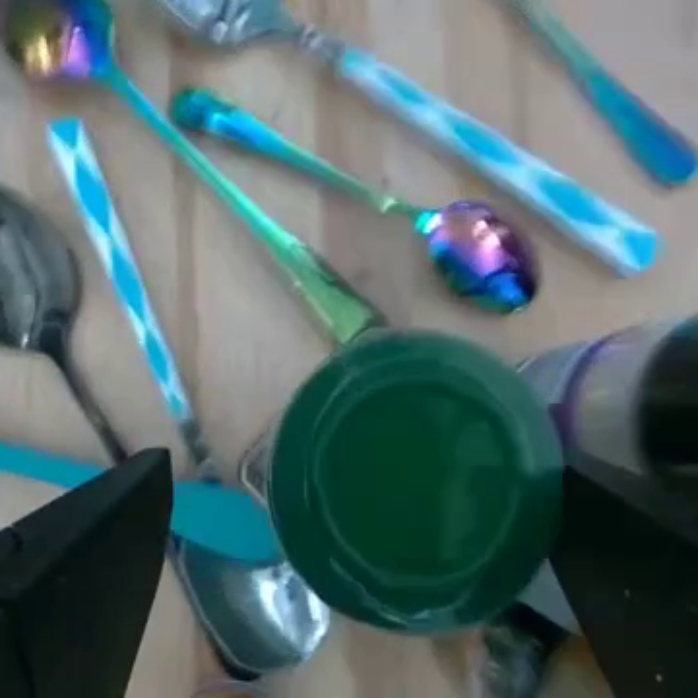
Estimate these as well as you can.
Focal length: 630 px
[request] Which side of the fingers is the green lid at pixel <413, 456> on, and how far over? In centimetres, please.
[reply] right by 0.8
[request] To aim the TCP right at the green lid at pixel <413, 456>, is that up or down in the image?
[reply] up
